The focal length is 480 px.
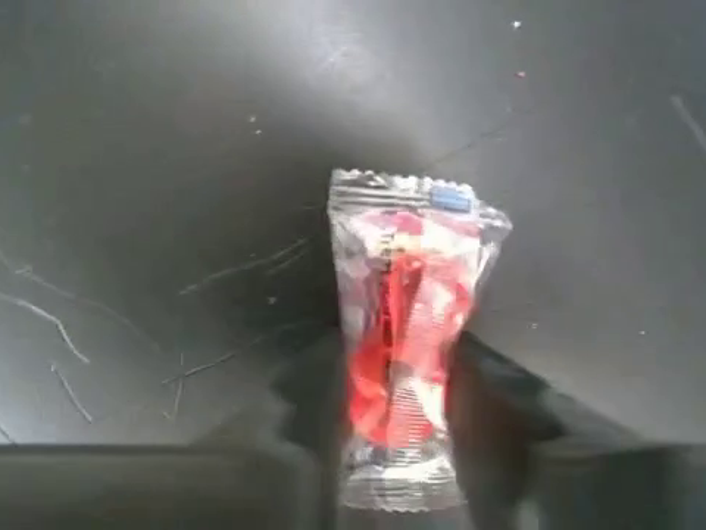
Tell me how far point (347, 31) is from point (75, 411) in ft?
0.330

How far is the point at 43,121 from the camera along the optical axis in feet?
0.306

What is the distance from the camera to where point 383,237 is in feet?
0.293

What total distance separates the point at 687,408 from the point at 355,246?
97mm

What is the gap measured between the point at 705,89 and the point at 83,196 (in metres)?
0.134

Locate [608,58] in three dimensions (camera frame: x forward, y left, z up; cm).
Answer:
(10.1, -5.4, 4.4)

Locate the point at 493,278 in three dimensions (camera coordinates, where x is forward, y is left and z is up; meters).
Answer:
(0.108, -0.032, -0.003)

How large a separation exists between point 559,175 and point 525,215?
0.44 inches

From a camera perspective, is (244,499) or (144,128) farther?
(144,128)

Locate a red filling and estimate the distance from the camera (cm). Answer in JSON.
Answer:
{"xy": [405, 346], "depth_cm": 9.2}

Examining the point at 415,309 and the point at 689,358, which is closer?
the point at 415,309

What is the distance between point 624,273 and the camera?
0.364ft

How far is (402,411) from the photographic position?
9.5 cm

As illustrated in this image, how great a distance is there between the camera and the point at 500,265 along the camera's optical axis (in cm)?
10.8

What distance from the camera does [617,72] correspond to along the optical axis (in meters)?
0.102

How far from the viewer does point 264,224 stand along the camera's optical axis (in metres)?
0.101

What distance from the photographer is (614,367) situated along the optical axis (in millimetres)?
116
